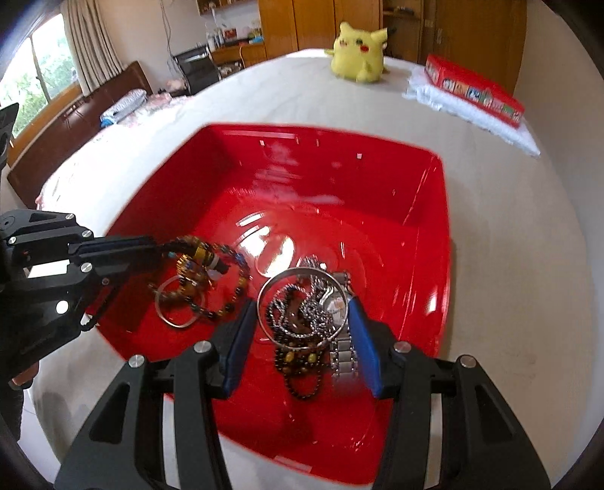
### When you look at this picture and think about how far things are from the camera, which would you say is nearer, point (302, 188) or the red plastic bin near (427, 211)?
the red plastic bin near (427, 211)

### What's the camera depth reading for the yellow Pikachu plush near (359, 53), in inches?
14.1in

### Out of point (298, 430) and point (225, 150), which one is the farther away?
point (225, 150)

### Point (308, 169) or point (437, 124), which one's closer?
point (308, 169)

### From the camera, how far is point (282, 188), in inches?
9.4in

### Camera distance of point (319, 225), in inches?
8.3in

### Measure how far the red plastic bin near (427, 211) and point (298, 430) are from each other. Answer in inches.
7.7in

